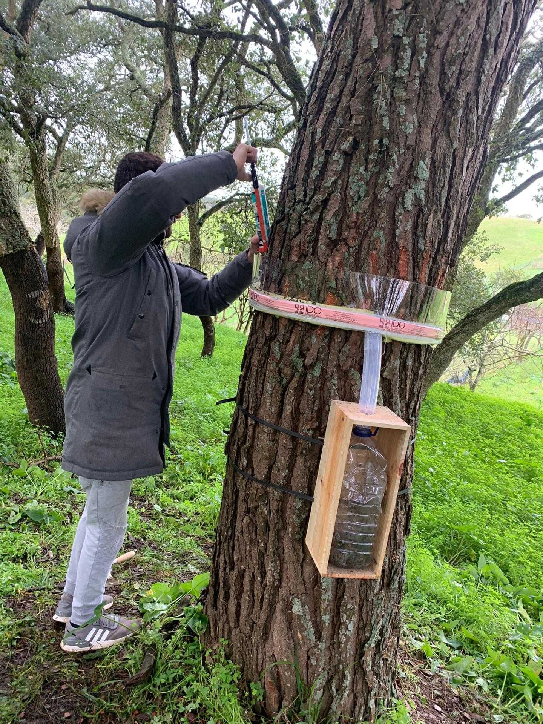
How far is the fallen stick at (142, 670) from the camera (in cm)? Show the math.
Edge pixels: (154, 648), (126, 686)
Actual span: about 17.5 cm
Apparent span = sqrt((154 - 126)^2 + (686 - 648)^2) = 47 px
Focal length: about 430 px
Distance = focal length * actual span / apparent span = 430 * 17.5 / 47 = 160.1 cm
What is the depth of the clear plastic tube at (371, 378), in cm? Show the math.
Edge pixels: (374, 332), (367, 414)
Actual span: about 24.6 cm
Apparent span = sqrt((374 - 367)^2 + (414 - 332)^2) = 82 px
Distance = focal length * actual span / apparent span = 430 * 24.6 / 82 = 129.0 cm
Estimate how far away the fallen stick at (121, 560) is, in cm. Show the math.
Edge pixels: (106, 578), (135, 551)
Actual span: about 20.9 cm
Apparent span = sqrt((135 - 106)^2 + (578 - 551)^2) = 40 px
Distance = focal length * actual span / apparent span = 430 * 20.9 / 40 = 224.7 cm
